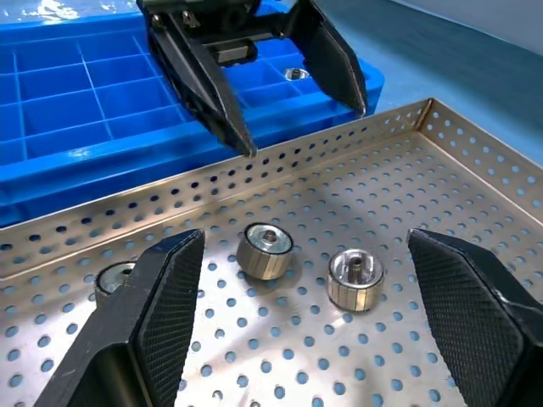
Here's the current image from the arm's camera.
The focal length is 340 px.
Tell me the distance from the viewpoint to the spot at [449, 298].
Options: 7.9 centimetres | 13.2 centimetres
7.9 centimetres

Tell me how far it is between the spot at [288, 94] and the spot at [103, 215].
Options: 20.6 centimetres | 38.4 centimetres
20.6 centimetres

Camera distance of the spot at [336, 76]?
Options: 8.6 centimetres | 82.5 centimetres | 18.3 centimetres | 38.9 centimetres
18.3 centimetres

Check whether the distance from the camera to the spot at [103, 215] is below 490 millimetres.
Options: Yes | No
Yes

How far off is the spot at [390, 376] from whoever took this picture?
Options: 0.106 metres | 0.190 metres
0.190 metres

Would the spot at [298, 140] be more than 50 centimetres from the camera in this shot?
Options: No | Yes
No

